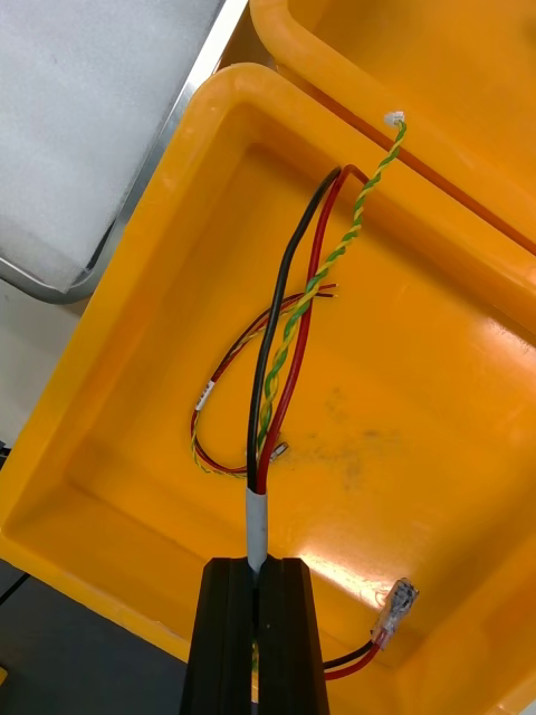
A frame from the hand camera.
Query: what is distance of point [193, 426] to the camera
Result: About 298mm
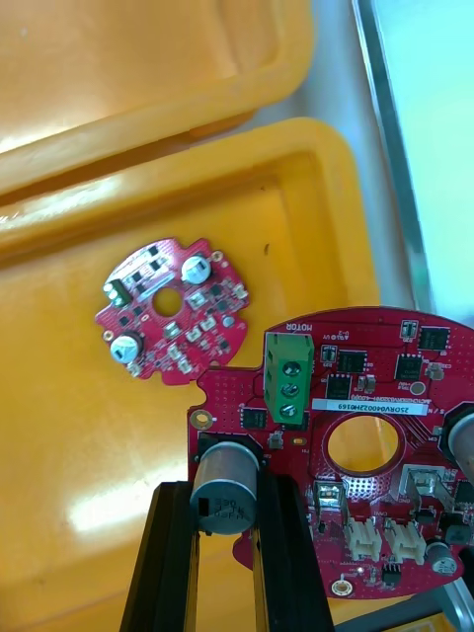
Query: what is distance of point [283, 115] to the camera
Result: About 234mm
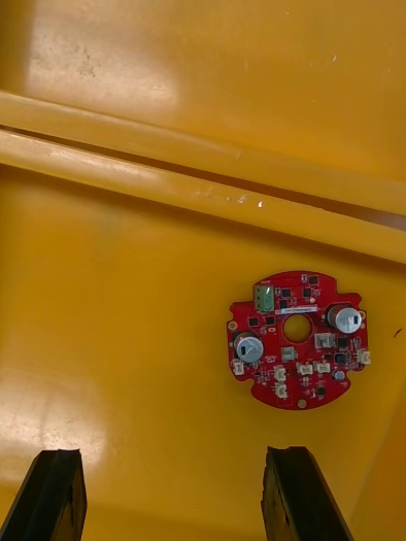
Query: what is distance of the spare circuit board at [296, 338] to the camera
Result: About 270mm
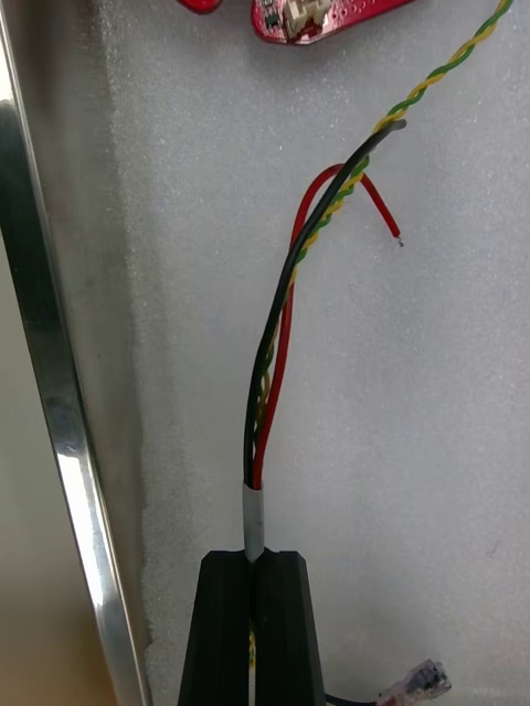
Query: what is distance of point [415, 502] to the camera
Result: About 131mm
